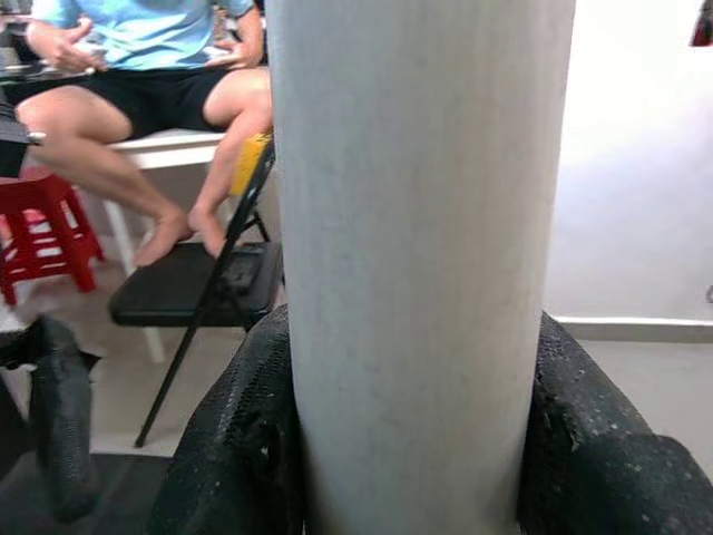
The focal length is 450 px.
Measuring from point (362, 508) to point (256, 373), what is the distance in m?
0.024

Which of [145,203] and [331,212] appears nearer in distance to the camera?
[331,212]

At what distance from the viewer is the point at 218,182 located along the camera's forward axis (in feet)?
3.303

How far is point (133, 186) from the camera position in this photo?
1.045m

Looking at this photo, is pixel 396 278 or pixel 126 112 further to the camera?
pixel 126 112

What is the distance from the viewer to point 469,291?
0.052 meters

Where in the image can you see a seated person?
(144,67)

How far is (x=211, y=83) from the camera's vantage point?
3.360 feet

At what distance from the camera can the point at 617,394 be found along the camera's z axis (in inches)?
2.41

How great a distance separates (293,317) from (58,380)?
0.164m

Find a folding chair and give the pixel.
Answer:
[206, 285]

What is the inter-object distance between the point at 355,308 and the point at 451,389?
0.015m

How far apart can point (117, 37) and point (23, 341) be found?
1090 mm

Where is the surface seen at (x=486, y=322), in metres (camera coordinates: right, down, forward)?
(0.015, 0.007, 0.053)

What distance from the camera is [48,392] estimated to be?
0.560 ft

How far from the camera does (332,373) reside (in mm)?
56

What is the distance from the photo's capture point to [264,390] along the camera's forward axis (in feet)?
0.208

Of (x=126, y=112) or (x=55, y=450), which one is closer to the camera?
(x=55, y=450)

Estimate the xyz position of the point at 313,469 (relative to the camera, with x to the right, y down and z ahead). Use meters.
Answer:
(-0.006, 0.029, 0.063)
